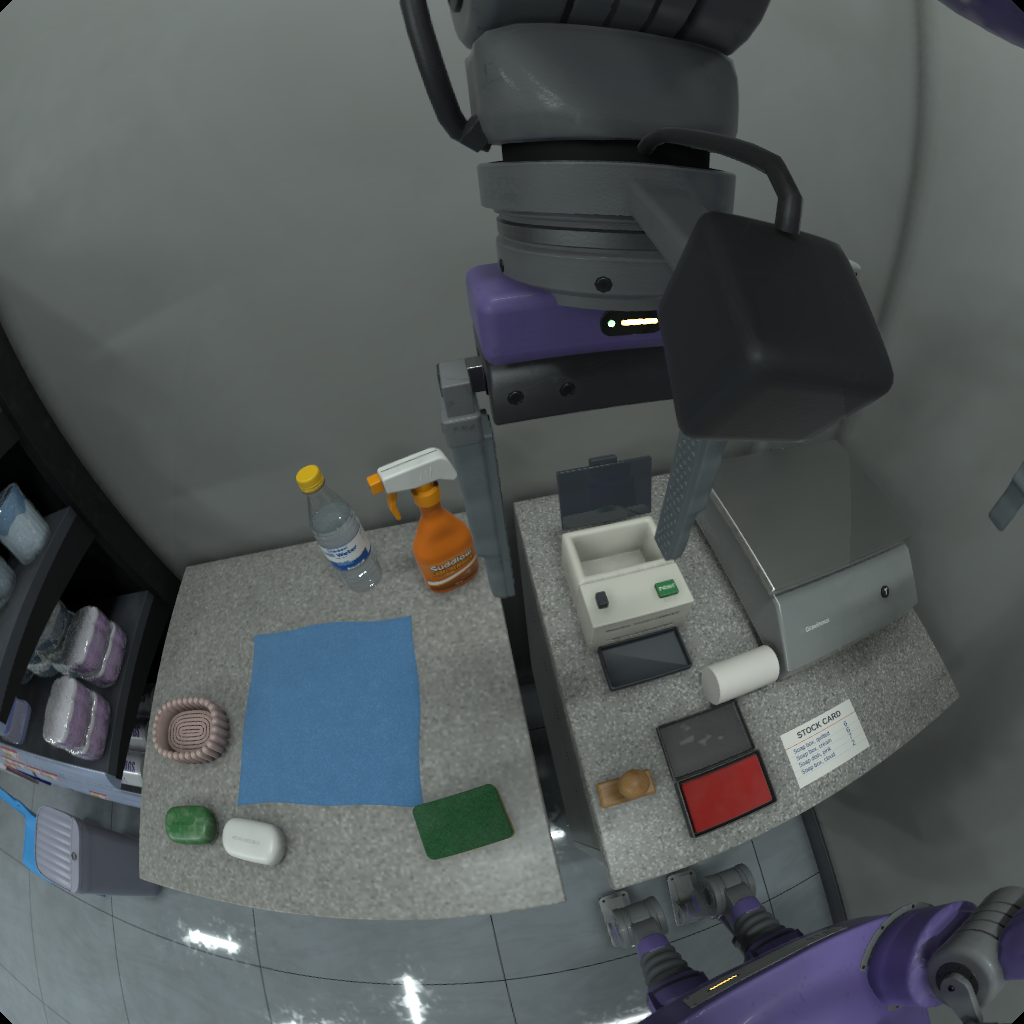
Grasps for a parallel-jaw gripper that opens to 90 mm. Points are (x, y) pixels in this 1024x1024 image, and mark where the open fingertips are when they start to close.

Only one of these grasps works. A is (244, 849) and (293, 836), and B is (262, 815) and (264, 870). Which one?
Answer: B

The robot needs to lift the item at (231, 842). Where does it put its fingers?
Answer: [[257, 869], [259, 814]]

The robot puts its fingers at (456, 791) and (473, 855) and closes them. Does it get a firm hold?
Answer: Yes

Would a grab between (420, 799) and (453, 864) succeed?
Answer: Yes

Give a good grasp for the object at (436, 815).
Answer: [[453, 788], [478, 857]]

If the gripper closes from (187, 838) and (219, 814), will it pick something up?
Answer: No

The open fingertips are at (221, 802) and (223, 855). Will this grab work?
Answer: No

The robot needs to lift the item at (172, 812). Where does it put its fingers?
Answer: [[194, 801], [198, 852]]

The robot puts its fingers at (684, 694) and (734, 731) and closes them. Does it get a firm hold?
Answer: No

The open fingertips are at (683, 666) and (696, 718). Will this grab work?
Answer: No

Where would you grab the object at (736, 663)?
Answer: [[729, 654], [749, 701]]

